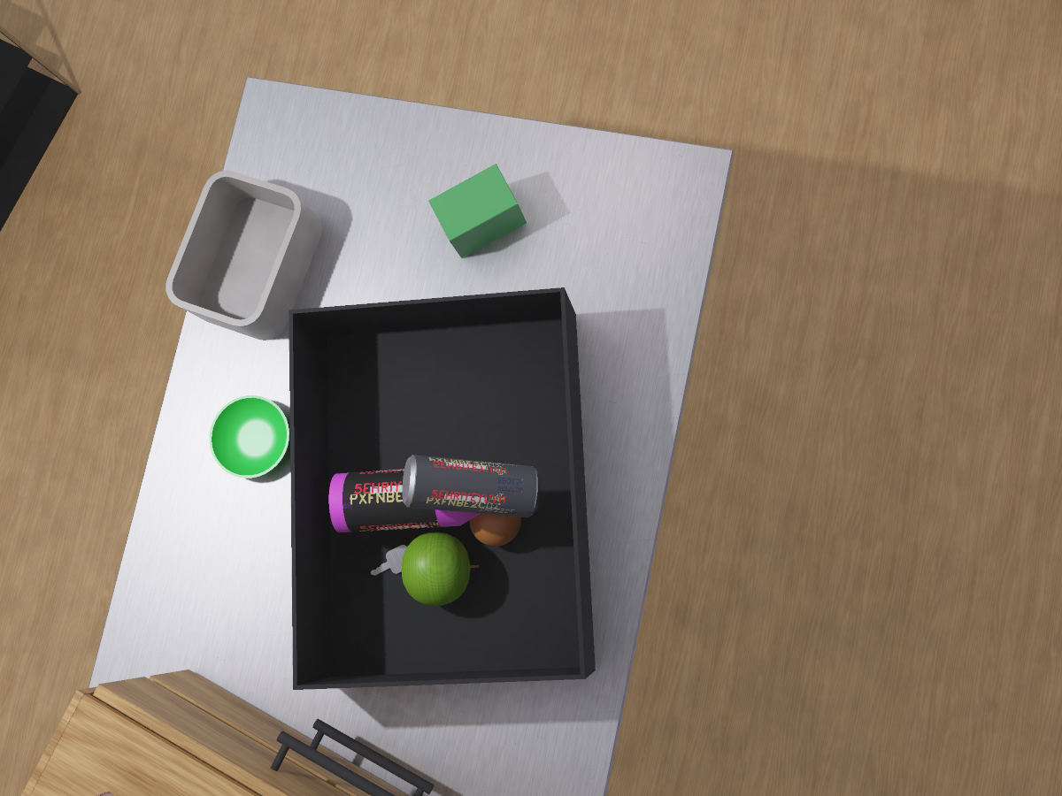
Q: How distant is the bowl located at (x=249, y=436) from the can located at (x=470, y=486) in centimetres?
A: 34 cm.
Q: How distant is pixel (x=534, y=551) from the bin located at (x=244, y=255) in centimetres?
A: 50 cm.
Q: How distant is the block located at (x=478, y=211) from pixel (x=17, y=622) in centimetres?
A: 153 cm.
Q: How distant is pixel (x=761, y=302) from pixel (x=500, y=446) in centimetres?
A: 102 cm.
